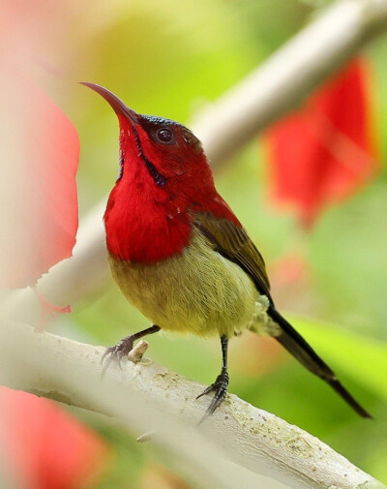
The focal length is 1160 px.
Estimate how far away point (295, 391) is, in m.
0.340
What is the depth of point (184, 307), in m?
0.309
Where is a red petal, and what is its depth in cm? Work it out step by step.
Pixel: (324, 144)
Endpoints: (295, 206), (365, 61)
Size in the image = √((365 - 295)² + (206 - 61)²) = 161 px
Real size ≈ 4.5 cm
Distance = focal length × real size / size in the image = 1160 × 4.5 / 161 = 32.4 cm
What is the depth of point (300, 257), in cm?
36.7
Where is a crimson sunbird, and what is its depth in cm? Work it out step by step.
Pixel: (187, 248)
Endpoints: (88, 82), (364, 416)
Size in the image = √((364 - 88)² + (416 - 82)²) = 433 px
Real size ≈ 11.1 cm
Distance = focal length × real size / size in the image = 1160 × 11.1 / 433 = 29.7 cm
